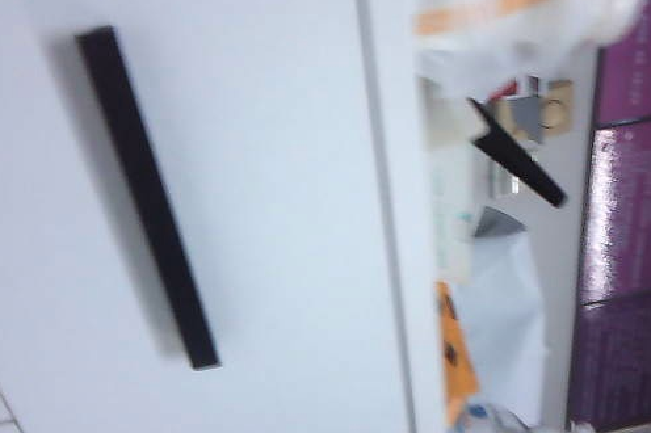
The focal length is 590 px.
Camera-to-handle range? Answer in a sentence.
The handle is at a depth of 233 mm.

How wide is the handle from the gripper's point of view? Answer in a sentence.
Width-wise, the handle comes in at 13 mm.

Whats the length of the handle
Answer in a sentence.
The longest side of the handle is approximately 150 mm.

